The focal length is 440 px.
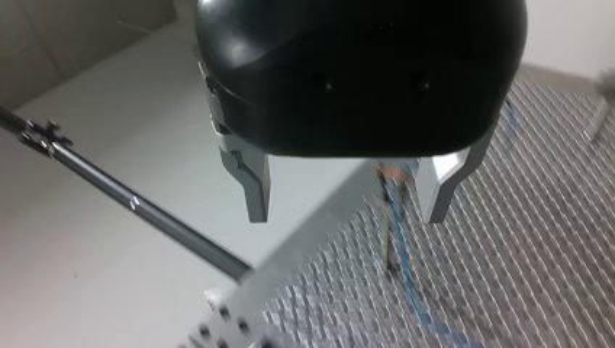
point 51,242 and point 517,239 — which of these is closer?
point 517,239

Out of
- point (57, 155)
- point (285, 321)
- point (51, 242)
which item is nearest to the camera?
point (285, 321)

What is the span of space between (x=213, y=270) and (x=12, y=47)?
1627mm

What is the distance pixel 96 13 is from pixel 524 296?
8.505 ft

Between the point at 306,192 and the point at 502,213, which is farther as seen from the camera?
the point at 306,192

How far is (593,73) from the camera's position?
721mm

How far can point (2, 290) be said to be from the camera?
56.53 inches

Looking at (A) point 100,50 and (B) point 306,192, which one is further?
(A) point 100,50

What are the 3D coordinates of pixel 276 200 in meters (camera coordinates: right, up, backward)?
(-0.129, -0.064, -1.625)

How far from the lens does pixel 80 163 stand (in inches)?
30.19

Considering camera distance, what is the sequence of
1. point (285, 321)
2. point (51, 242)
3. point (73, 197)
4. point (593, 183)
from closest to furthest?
point (285, 321), point (593, 183), point (51, 242), point (73, 197)

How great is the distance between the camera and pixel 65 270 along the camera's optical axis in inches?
57.45

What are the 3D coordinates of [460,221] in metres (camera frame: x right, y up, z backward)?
(0.190, -0.048, -0.563)

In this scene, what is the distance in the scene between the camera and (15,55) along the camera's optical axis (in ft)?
7.040

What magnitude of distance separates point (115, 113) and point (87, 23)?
650 millimetres

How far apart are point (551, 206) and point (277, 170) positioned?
1.244 m

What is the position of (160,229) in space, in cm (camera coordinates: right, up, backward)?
(-22.5, -6.9, -65.8)

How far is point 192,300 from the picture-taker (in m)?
1.335

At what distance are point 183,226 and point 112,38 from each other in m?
2.291

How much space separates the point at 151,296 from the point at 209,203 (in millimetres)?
404

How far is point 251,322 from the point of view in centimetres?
49.1

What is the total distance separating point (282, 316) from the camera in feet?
1.615

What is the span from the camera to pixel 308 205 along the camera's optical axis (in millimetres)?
1594
